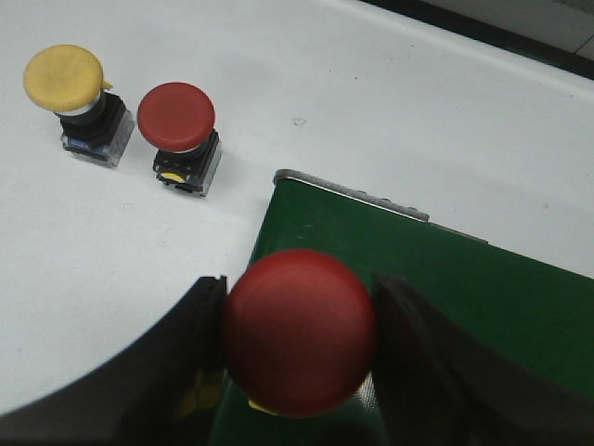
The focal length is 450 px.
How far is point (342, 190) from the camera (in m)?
0.230
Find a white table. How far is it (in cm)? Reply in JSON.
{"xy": [371, 93], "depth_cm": 33.1}
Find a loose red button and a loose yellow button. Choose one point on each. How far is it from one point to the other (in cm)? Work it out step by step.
Loose red button: pixel (179, 130), depth ≈ 22.7 cm
Loose yellow button: pixel (70, 93), depth ≈ 22.8 cm
Offset across the image ≈ 5.7 cm
Depth offset = 22.8 − 22.7 = 0.1 cm
Distance = √(offset across the image² + depth offset²) = √(5.7² + 0.1²) = 5.7 cm
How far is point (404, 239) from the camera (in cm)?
22.7
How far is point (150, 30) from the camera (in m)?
0.330
